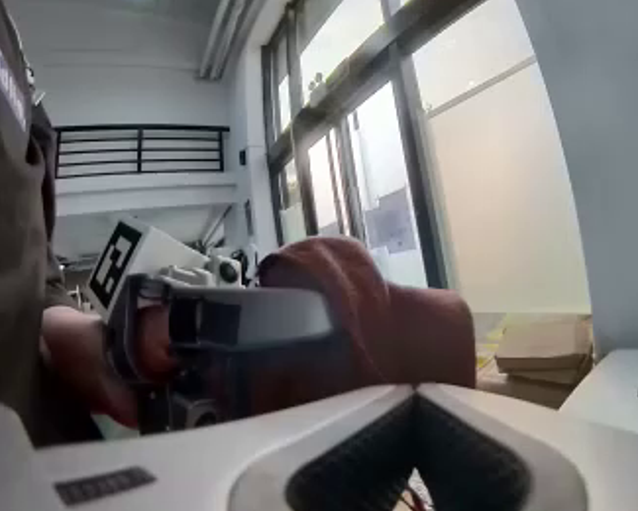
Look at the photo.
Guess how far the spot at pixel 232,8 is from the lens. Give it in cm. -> 328.7 centimetres
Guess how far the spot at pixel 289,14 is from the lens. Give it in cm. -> 306.7 centimetres
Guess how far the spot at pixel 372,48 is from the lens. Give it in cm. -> 174.6 centimetres
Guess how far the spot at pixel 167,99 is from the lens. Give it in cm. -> 426.2 centimetres
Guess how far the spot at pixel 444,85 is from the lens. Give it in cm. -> 143.7 centimetres
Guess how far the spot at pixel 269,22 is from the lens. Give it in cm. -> 337.4 centimetres
